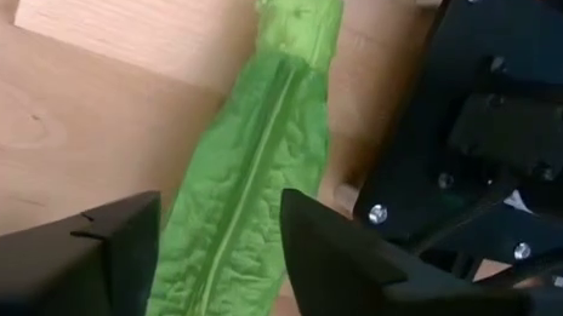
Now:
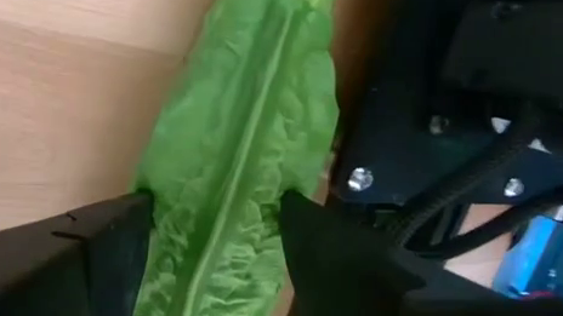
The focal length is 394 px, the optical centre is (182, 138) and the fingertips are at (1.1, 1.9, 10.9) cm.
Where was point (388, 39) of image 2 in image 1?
[406, 109]
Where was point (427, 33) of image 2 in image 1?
[436, 108]
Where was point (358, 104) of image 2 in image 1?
[381, 156]
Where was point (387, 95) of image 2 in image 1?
[403, 150]
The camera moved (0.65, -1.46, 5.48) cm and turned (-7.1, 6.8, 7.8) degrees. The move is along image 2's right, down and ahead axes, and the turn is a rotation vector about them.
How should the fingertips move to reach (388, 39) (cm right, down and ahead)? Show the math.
In image 1: (406, 109)
Lens distortion: small
Corrected for the turn = (406, 109) rotated by (7.1, -6.8, -7.8) degrees = (343, 36)
Parallax in x = 343 - 388 = -45 px
Pixels from centre = 343 - 182 = 161 px
Depth = (focal length * move right - pixels from centre * move ahead) / parallax = (394 * 0.65 - 161 * 5.48) / (-45) = (256.1 - 882.28) / (-45) = -626.18 / (-45) = 13.9 cm
Right of the camera = (x - centre x) * depth / focal length = (388 - 182) * 13.9 / 394 = 7.3 cm
Down from the camera = (y - centre y) * depth / focal length = (39 - 138) * 13.9 / 394 = -3.5 cm
From the fingertips = (right, down, depth) - fingertips = (7.3, -3.5, 13.9) - (1.1, 1.9, 10.9) = (6.2, -5.4, 3.0) cm
Between the fingers? no
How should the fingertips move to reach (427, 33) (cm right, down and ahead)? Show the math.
In image 1: (436, 108)
Lens distortion: small
Corrected for the turn = (436, 108) rotated by (7.1, -6.8, -7.8) degrees = (370, 32)
Parallax in x = 370 - 427 = -57 px
Pixels from centre = 370 - 182 = 188 px
Depth = (focal length * move right - pixels from centre * move ahead) / parallax = (394 * 0.65 - 188 * 5.48) / (-57) = (256.1 - 1030.24) / (-57) = -774.14 / (-57) = 13.6 cm
Right of the camera ~ 8.6 cm
Down from the camera ~ -3.7 cm
From the fingertips = (right, down, depth) - fingertips = (8.6, -3.7, 13.6) - (1.1, 1.9, 10.9) = (7.5, -5.6, 2.7) cm
Between the fingers? no
